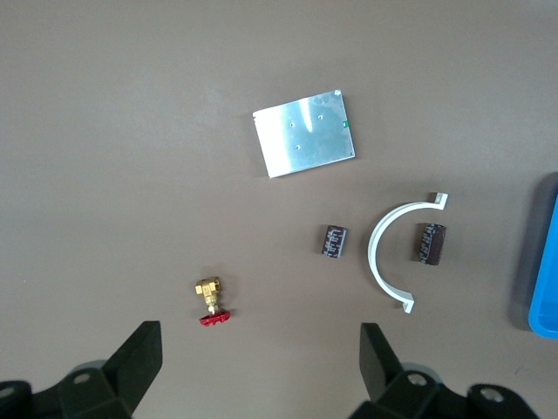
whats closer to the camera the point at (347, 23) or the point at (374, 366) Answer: The point at (374, 366).
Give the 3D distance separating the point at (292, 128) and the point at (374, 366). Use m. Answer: 0.405 m.
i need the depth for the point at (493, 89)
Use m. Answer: 0.501 m.
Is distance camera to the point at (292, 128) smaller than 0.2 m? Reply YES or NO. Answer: NO.
